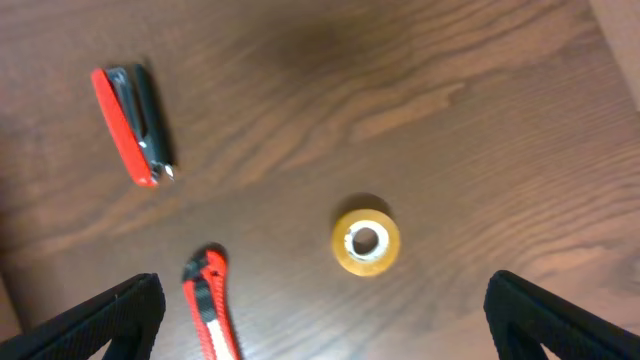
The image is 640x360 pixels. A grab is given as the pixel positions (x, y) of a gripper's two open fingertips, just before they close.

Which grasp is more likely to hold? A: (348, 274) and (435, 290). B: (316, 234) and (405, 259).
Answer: B

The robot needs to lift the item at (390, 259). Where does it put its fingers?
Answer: [[342, 280], [384, 201]]

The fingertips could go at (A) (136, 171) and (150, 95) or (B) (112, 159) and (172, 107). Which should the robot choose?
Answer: B

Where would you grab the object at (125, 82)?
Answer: [[106, 137], [173, 116]]

